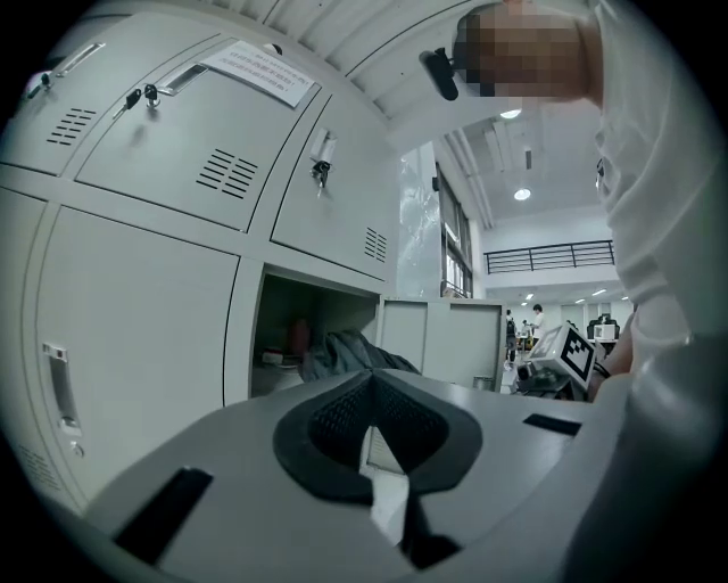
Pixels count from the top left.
The z-distance from the camera to the spot at (267, 147) is 20.0 centimeters.
The spot at (374, 171) sits deeper in the scene than the spot at (476, 387), by 10.2 centimeters.
The spot at (472, 254) sits 477.6 centimeters from the camera.
